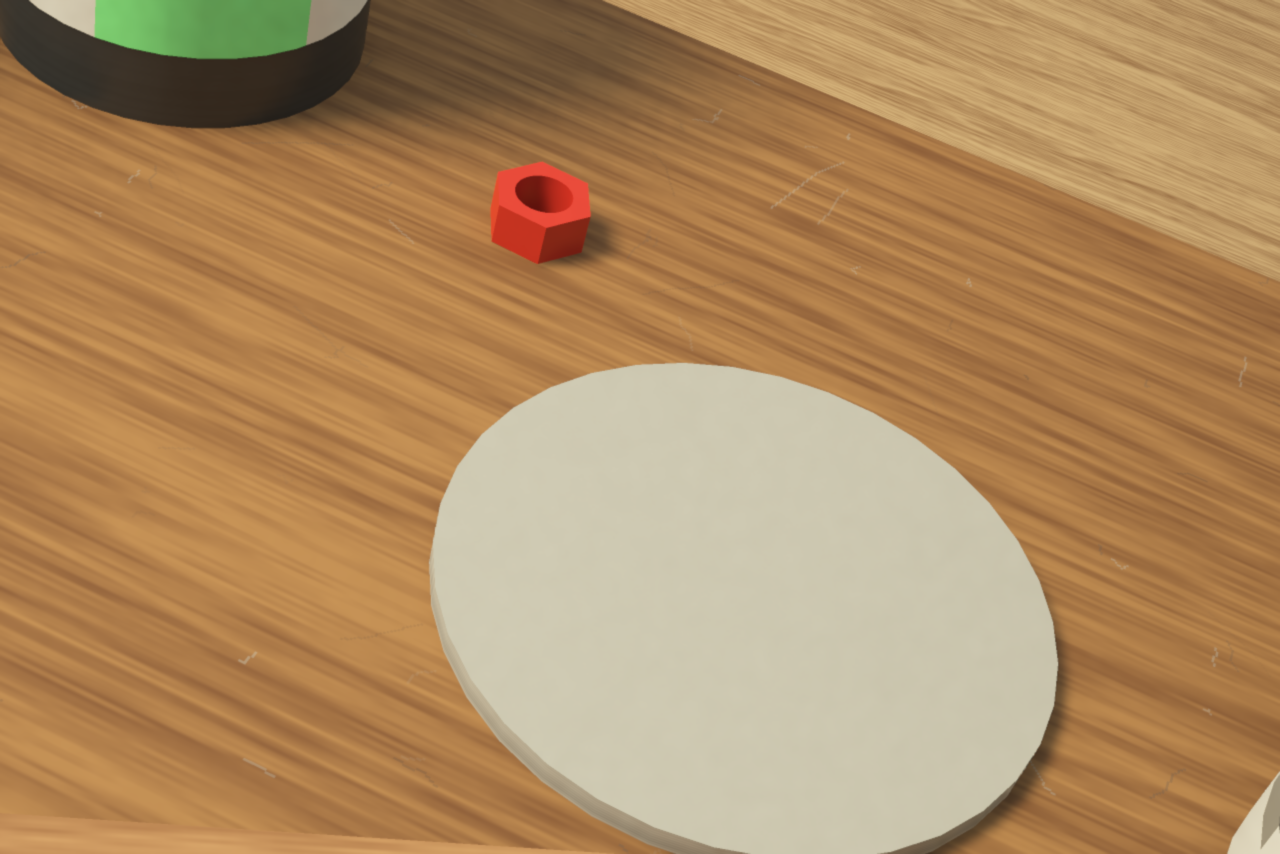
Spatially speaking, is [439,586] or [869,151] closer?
[439,586]

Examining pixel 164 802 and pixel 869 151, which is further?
pixel 869 151

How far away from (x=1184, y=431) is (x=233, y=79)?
17.8 cm

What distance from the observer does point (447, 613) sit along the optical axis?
10.88 inches

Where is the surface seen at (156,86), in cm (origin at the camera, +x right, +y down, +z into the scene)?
(-8.4, -5.9, 34.1)

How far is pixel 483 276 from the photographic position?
336 millimetres

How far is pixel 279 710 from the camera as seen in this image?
0.865 ft

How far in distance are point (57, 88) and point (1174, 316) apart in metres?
0.209

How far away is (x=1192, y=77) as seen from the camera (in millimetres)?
1823

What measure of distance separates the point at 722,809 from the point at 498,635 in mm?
40

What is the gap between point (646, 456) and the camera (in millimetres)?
308

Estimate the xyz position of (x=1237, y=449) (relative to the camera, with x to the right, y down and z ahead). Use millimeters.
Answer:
(105, 4, 347)

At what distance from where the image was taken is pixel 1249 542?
1.084ft

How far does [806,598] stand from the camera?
29.3 centimetres

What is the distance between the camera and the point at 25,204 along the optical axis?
324mm

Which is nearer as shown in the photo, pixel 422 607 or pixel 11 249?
pixel 422 607

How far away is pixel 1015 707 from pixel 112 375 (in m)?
0.145
